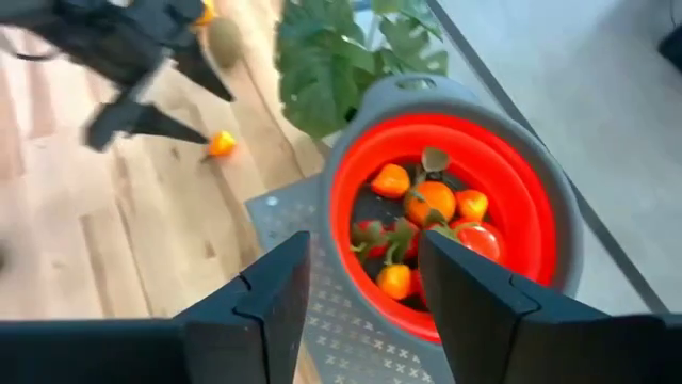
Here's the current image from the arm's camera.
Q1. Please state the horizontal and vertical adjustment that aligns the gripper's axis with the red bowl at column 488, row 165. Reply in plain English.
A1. It's 0.123 m right and 0.033 m down in the gripper's frame.

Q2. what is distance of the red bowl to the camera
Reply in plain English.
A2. 0.311 m from the camera.

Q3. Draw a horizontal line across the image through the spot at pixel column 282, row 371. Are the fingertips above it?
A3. Yes.

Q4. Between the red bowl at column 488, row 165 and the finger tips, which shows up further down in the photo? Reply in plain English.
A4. The finger tips are further down in the photo.

